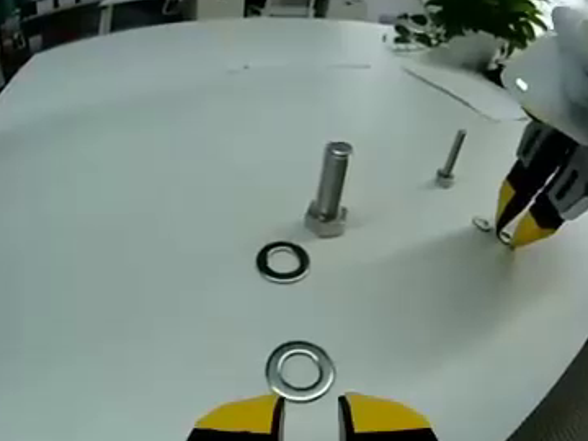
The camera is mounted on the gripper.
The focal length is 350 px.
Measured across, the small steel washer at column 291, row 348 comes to 3.7cm.
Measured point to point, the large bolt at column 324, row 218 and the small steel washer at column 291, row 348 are 10.2cm apart.
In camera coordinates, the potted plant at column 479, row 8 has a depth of 69.3cm.
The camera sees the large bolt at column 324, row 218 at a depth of 25.2cm.
